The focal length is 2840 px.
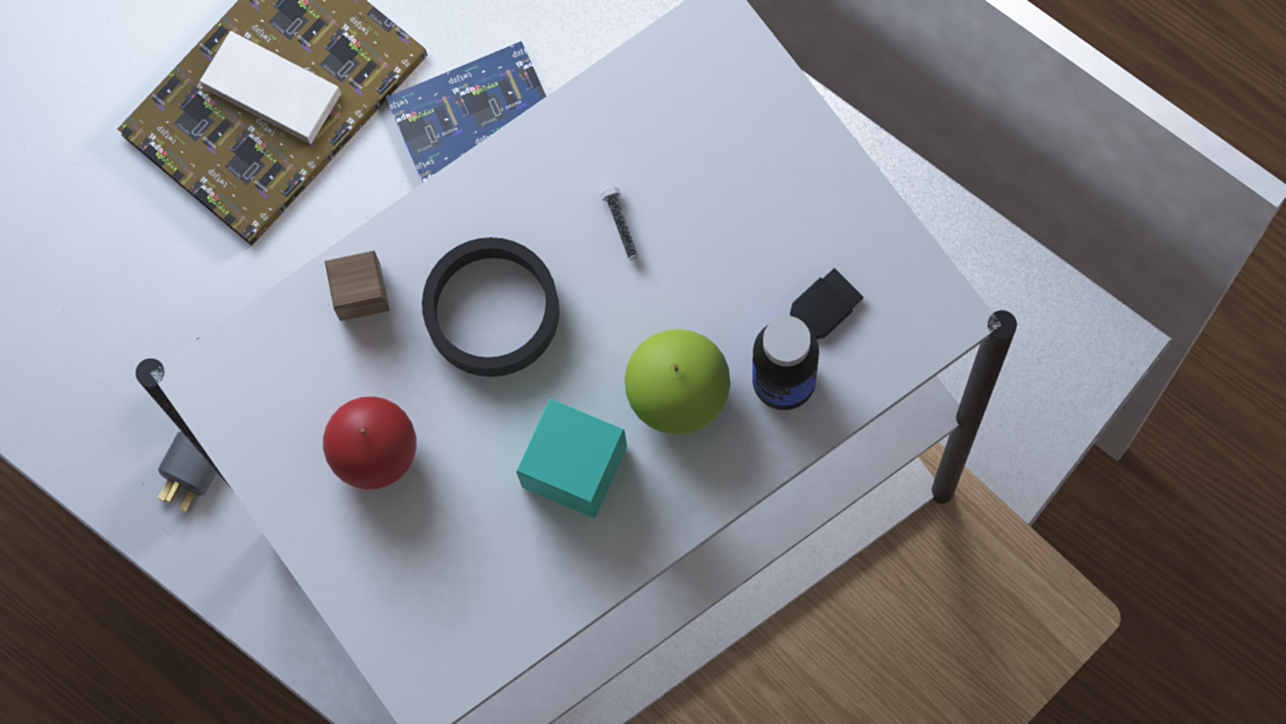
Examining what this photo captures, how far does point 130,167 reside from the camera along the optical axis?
258.6 cm

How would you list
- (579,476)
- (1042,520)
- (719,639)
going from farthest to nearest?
(1042,520), (719,639), (579,476)

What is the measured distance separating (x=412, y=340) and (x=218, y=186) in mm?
676

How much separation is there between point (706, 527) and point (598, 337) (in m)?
0.15

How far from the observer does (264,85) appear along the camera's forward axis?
2.56 meters

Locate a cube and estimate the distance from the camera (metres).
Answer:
(572, 458), 1.860 metres

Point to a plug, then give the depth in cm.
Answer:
[826,303], 192.7 cm

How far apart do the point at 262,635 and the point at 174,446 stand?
18.1cm

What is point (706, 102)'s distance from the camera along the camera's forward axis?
1.97 metres

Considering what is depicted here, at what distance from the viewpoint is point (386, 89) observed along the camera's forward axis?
2577 mm

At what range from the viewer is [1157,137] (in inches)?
92.03

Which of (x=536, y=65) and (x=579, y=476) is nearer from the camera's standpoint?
(x=579, y=476)

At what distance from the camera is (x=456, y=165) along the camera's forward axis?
1.97 m

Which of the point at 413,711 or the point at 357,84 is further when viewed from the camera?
the point at 357,84

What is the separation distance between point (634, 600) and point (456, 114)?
0.59m

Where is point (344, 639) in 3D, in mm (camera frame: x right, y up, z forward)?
(-199, -184, 1890)

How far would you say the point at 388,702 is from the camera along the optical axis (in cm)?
187.9

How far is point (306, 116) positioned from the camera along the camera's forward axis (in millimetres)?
2551

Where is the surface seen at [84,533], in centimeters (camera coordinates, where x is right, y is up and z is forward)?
(-64.2, -19.7, 326.3)
